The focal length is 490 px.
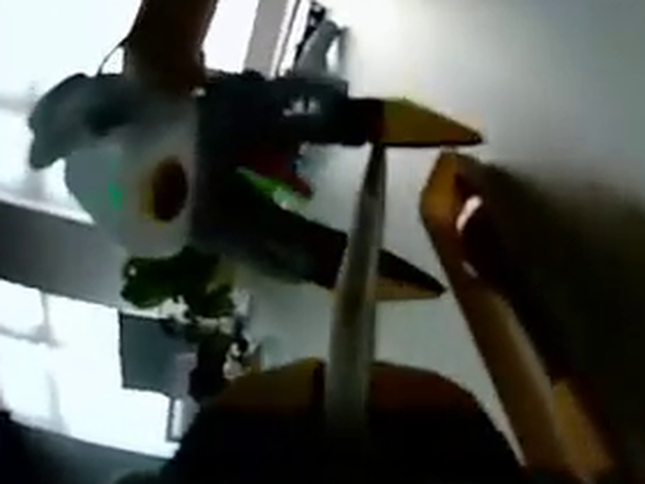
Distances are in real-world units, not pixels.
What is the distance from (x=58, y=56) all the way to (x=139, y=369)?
1933 millimetres

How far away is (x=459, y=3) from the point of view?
336 millimetres

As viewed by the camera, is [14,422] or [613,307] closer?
[613,307]

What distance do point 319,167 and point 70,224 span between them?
7.982 ft

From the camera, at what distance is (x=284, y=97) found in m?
0.22

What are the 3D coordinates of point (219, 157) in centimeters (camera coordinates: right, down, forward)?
(-5.0, -4.0, 22.7)

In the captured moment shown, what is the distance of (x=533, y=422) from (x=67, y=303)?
3.38 m

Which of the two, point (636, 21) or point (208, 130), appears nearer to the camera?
point (636, 21)

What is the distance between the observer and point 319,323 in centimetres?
61.7

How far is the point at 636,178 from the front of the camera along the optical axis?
162mm

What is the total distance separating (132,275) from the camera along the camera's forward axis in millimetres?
1025

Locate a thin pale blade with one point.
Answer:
(353,282)

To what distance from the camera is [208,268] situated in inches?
39.53

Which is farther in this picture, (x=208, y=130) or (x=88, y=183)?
(x=208, y=130)

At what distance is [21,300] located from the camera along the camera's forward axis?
2.94 m

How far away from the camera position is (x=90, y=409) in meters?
3.50

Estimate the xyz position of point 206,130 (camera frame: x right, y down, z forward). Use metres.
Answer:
(-0.055, -0.051, 0.216)

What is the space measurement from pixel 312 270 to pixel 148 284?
0.87 meters
